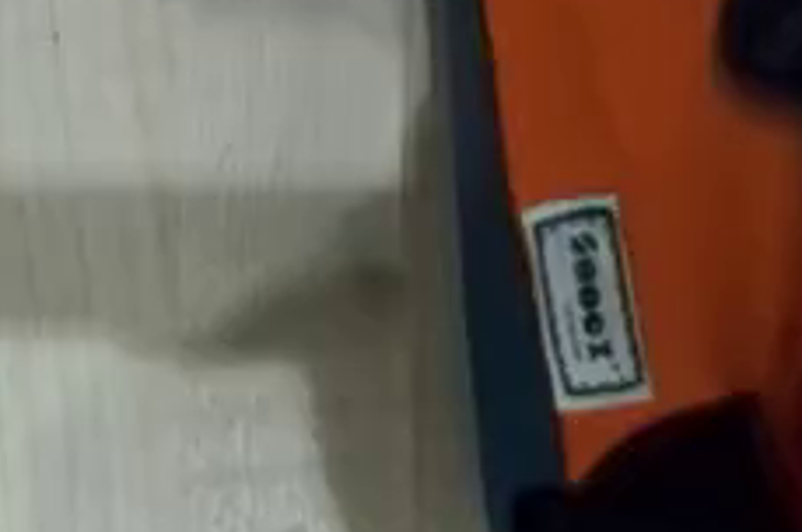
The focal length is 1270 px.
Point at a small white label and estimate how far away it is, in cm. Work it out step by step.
Pixel: (583, 292)
Endpoints: (567, 201), (604, 408)
Span in the image = √((604 - 567)² + (408 - 201)²) = 210 px
Real span ≈ 3.4 cm
Depth = focal length · real span / span in the image = 1270 · 3.4 / 210 = 20.6 cm
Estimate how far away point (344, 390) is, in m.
0.262
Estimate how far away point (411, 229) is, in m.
0.265
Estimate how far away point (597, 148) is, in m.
0.203
